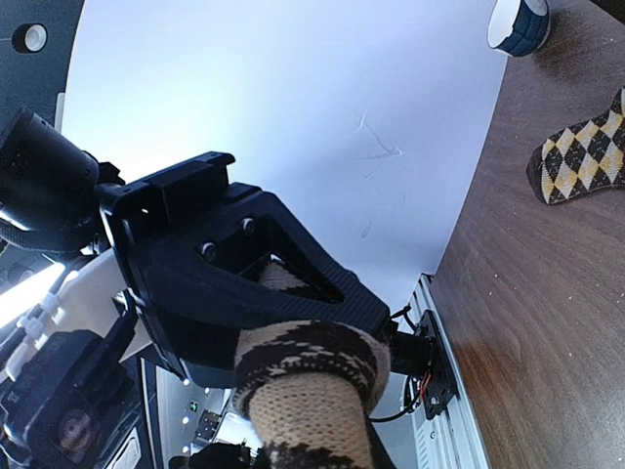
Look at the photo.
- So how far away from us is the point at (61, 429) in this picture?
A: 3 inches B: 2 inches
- A
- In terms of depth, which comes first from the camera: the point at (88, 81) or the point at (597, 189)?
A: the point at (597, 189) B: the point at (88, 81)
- A
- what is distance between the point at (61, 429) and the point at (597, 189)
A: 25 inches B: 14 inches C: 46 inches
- B
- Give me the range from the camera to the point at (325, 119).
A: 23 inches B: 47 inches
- A
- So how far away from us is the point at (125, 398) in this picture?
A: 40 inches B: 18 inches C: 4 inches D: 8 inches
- C
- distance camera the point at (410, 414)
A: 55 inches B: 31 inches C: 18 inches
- C
